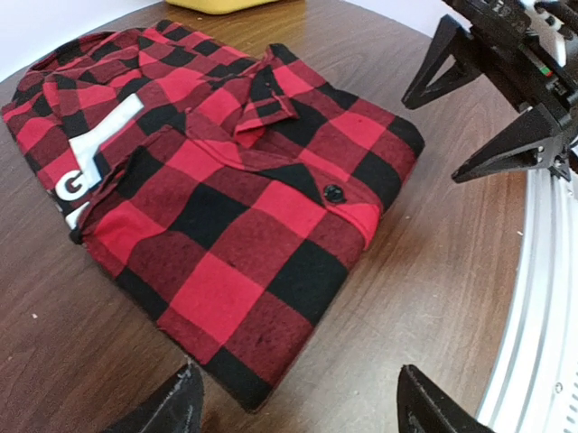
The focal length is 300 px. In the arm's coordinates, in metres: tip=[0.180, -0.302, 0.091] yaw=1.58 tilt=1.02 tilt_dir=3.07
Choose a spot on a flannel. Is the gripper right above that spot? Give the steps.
Flannel: pixel (228, 182)
Going straight down, the gripper lands at: (281, 392)
Error right in the picture ≈ -0.042 m
Error up in the picture ≈ 0.119 m
Picture right, in the arm's axes = (cos(yaw), sin(yaw)) = (cos(1.58), sin(1.58)) = (-0.009, 1.000)
Picture up, in the arm's axes = (-sin(yaw), cos(yaw)) = (-1.000, -0.009)
Move = error right · picture right + error up · picture up = -0.042 · (-0.009, 1.000) + 0.119 · (-1.000, -0.009) = (-0.119, -0.043) m
New position = tip + move = (0.180, -0.302) + (-0.119, -0.043) = (0.061, -0.345) m
Distance to move = √((-0.119)² + (-0.043)²) = 0.127 m
Lined up (within 0.02 m)? 0.127 ≥ 0.02, so no
